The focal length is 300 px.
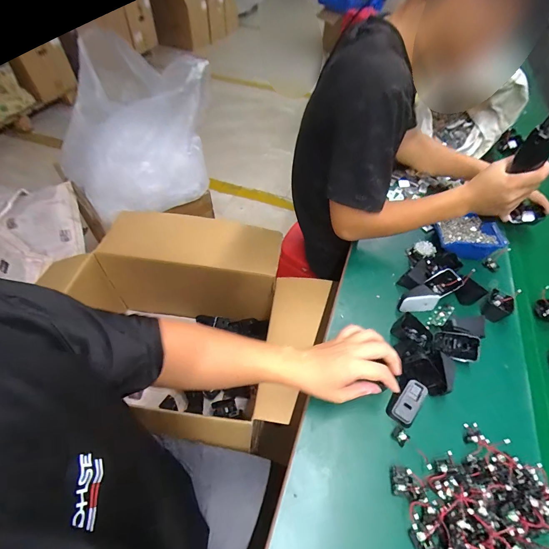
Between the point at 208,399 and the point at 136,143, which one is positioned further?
the point at 208,399

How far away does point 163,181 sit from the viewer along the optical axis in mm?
851

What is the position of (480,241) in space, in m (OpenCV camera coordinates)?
(0.441, -0.070, 0.643)

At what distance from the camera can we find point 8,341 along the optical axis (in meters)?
0.22

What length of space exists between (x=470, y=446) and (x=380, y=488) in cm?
15.2

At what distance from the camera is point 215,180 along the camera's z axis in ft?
5.42

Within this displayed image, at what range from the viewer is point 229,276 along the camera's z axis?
2.623ft

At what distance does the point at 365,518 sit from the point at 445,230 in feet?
1.84

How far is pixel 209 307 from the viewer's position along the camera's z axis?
83.8 centimetres

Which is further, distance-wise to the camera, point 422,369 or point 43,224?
point 43,224

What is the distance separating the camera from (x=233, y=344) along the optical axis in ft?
1.45

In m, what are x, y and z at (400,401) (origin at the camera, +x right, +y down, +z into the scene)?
(0.197, 0.198, 0.468)

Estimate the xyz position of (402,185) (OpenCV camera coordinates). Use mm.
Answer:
(346, -242, 815)

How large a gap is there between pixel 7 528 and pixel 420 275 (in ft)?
2.13

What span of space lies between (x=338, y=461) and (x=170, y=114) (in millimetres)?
782

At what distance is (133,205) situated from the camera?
0.87 metres

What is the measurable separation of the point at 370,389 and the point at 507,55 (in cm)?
57.7

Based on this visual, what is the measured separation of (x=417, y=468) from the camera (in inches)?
16.90

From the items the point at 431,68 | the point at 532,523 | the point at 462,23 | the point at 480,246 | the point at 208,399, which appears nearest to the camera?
the point at 532,523

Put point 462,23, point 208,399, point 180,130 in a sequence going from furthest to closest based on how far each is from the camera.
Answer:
1. point 208,399
2. point 180,130
3. point 462,23

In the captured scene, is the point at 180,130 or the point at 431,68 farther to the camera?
the point at 180,130

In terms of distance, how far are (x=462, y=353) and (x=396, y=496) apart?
260 millimetres

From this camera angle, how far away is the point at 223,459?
55.9 cm
